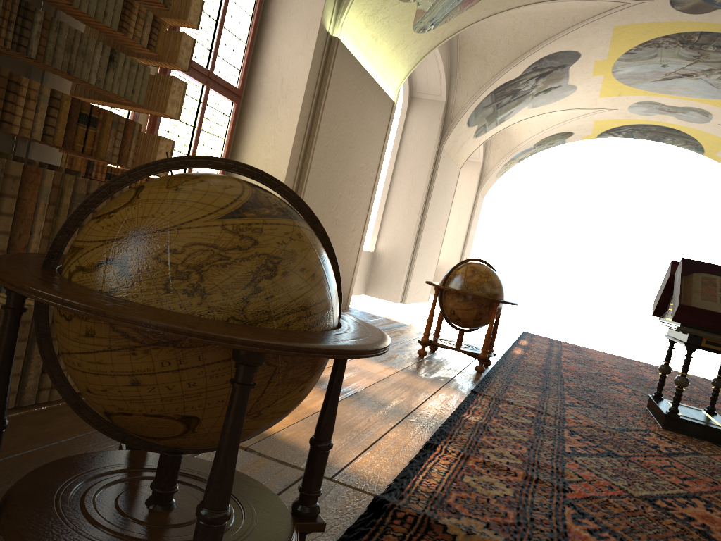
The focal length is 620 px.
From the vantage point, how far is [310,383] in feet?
6.49

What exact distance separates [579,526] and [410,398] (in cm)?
240

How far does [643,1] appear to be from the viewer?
12.5 m

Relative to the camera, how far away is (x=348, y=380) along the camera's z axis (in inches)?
232

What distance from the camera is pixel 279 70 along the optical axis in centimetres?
845

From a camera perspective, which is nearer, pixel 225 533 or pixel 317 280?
pixel 317 280

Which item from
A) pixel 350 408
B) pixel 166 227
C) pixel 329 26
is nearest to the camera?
pixel 166 227

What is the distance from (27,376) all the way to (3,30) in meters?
1.76

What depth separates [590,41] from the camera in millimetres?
14503

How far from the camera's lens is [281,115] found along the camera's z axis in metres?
8.43

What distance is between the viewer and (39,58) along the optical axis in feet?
11.0

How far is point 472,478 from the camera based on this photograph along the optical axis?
3.84 metres

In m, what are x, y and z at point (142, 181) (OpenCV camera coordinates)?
(-2.13, -0.99, 6.09)

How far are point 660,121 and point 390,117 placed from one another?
13277 mm

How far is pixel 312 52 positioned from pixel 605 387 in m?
6.40

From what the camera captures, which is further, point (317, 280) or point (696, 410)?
point (696, 410)

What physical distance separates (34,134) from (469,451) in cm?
338

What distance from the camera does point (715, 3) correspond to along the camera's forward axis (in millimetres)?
12320

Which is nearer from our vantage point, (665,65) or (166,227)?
(166,227)

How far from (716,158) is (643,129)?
2900mm

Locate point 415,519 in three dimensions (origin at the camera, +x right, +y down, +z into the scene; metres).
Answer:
(0.26, 1.13, 2.99)

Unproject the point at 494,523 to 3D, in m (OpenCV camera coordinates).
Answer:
(0.69, 1.24, 3.23)

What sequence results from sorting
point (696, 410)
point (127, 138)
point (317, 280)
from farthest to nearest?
point (696, 410) → point (127, 138) → point (317, 280)
